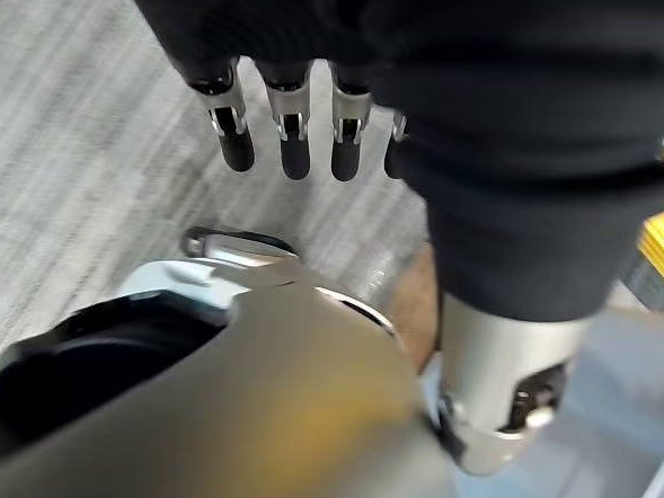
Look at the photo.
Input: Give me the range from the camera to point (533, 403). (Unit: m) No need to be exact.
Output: 0.11
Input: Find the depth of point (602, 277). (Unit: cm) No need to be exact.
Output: 7
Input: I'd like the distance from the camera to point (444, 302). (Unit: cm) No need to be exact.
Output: 9
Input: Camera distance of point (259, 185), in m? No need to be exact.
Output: 0.55
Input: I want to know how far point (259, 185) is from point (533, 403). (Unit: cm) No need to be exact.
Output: 50
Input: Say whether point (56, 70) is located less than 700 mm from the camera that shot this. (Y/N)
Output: Y
